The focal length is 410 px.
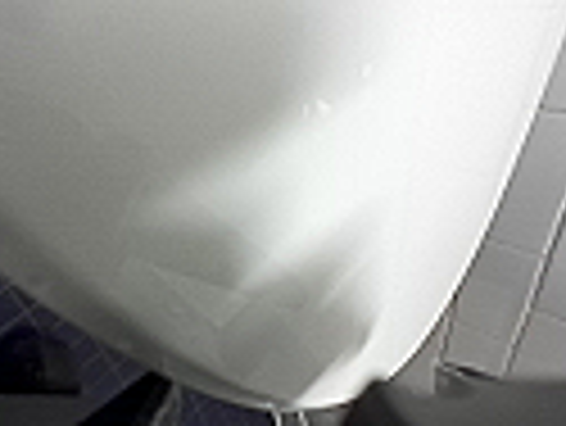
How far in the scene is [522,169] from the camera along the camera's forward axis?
40.1cm

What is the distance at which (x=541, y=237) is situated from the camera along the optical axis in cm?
42.5

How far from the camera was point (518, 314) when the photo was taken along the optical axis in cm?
49.0

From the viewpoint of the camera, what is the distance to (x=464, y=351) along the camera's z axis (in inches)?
22.70

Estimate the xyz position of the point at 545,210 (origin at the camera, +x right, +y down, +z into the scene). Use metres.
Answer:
(0.245, -0.002, 0.409)

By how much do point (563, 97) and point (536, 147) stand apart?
4.7 cm

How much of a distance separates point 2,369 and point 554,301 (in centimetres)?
65.0

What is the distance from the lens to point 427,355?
2.067 feet

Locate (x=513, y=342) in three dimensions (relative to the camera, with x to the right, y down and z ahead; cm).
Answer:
(27.6, 15.6, 51.4)

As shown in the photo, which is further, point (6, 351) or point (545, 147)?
point (6, 351)

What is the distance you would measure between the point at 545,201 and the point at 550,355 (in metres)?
0.205

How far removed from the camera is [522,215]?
424 millimetres

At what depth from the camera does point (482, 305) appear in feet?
1.690

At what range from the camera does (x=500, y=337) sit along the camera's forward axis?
1.719 feet

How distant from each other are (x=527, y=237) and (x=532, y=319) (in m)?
0.111
